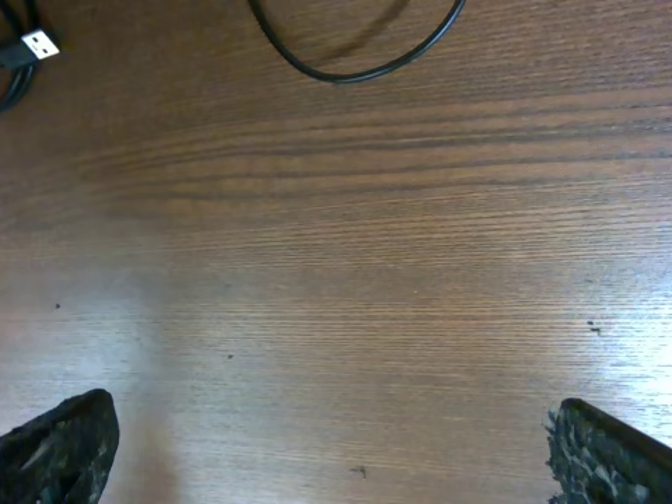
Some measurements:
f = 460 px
quick check: pixel 371,21 or pixel 230,217 closer to cam?
pixel 371,21

I want to know how far the white-tipped plug seen at 37,46 is from the camera. Measure in cm. Round it.
22

What's the camera depth reading for pixel 118,172 (cm)? Round it.
25

Which one is closer up, pixel 667,304 or pixel 637,62?
pixel 637,62

Depth to pixel 206,160, please. Measure in cm. Round it.
24

How far is pixel 511,251 from where the picture was taken (cm)? Round it.
21

Q: distance between the white-tipped plug seen at 37,46 and pixel 637,62 (cm)? Round it.
27

